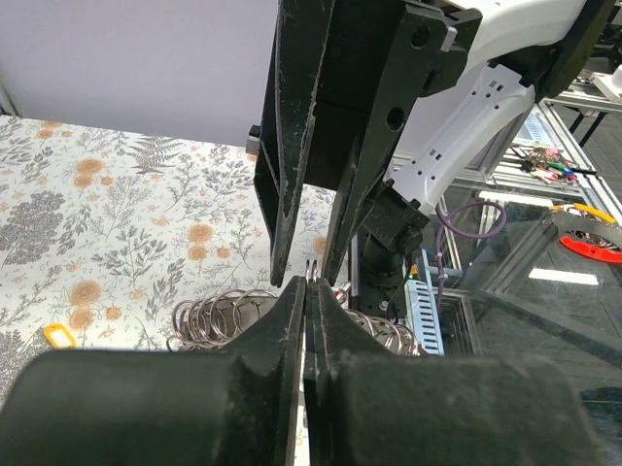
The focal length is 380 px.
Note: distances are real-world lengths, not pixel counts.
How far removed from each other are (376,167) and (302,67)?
0.165ft

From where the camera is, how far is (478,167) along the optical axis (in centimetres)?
82.1

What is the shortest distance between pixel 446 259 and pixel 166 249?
45.5 centimetres

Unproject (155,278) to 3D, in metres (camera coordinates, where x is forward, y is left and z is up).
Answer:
(0.544, 0.229, -0.058)

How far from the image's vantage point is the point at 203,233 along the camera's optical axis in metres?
0.609

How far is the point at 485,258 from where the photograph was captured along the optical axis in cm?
65.1

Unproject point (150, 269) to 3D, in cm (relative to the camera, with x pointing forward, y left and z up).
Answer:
(55.3, 23.9, -4.6)

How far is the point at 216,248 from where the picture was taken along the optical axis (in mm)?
594

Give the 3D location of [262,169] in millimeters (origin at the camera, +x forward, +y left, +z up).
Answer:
(205, 27, 37)

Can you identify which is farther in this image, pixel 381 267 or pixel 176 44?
pixel 176 44

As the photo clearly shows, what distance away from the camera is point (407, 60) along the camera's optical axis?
15.0cm

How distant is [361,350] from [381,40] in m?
0.128

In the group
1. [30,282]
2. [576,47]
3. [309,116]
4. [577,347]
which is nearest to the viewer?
[309,116]

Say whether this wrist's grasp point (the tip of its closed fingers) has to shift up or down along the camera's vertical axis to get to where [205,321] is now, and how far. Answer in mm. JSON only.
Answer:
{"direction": "down", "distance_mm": 93}

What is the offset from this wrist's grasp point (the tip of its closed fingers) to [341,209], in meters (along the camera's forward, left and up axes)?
(0.013, -0.016, 0.031)

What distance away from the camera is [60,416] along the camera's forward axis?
0.030 m

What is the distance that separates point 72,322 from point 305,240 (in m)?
0.348

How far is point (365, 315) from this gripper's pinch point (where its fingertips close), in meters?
0.405

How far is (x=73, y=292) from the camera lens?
51.2cm

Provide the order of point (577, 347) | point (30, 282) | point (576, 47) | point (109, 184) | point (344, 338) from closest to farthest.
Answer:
point (344, 338)
point (576, 47)
point (30, 282)
point (577, 347)
point (109, 184)

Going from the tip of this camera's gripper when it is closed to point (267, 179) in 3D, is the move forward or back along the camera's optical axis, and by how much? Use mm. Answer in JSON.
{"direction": "forward", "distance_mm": 52}

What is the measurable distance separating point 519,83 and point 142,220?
22.35 inches

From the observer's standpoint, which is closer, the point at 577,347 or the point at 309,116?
the point at 309,116

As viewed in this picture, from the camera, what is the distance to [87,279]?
0.529m

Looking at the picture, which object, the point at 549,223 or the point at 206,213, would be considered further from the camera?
the point at 549,223

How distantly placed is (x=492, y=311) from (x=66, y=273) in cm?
63.1

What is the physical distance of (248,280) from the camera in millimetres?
561
